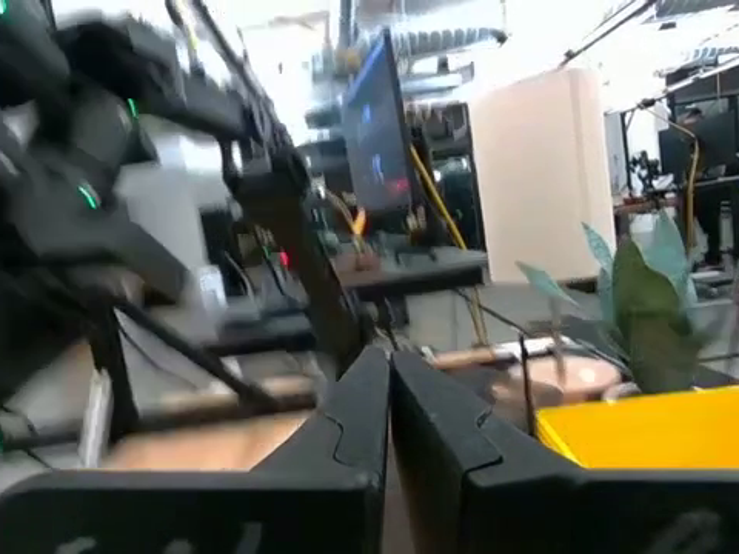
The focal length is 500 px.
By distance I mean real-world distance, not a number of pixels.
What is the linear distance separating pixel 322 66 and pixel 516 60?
1.642 meters

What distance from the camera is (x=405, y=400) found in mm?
85

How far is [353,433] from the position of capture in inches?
2.61

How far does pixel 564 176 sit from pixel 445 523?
1.765ft

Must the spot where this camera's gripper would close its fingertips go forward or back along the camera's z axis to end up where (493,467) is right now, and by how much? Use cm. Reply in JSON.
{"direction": "back", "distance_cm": 5.0}

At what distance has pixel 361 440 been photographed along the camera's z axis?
0.212ft

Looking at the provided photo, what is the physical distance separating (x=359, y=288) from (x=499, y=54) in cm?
386.4

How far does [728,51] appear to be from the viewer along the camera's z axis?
162.20 inches

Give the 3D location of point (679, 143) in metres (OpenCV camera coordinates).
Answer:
(2.318, -0.998, 3.843)

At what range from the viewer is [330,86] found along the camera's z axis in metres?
4.281

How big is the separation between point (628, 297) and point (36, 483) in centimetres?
43.3

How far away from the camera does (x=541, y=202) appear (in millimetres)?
564

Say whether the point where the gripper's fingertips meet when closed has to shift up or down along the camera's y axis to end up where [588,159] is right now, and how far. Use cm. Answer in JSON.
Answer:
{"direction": "up", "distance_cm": 14.4}

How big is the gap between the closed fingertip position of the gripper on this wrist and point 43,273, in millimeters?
201

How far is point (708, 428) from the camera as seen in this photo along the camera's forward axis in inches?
14.67

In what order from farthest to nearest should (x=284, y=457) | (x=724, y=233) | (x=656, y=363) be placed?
1. (x=724, y=233)
2. (x=656, y=363)
3. (x=284, y=457)

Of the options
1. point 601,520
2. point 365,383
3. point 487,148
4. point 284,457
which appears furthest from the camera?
point 487,148

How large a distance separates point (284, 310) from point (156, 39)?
89.4 centimetres

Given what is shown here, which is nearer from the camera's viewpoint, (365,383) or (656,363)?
(365,383)

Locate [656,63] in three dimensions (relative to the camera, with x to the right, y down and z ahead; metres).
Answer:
(2.333, -1.738, 4.170)

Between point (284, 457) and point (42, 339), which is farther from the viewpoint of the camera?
point (42, 339)

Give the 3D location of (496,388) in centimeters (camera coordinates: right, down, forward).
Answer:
(18.1, 16.0, 72.6)

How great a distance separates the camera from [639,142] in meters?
3.899

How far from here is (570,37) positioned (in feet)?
13.889

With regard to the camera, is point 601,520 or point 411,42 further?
point 411,42

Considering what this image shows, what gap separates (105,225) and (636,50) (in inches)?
192.92

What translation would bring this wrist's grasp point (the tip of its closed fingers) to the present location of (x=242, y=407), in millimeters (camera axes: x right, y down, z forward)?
(-199, 179, 640)
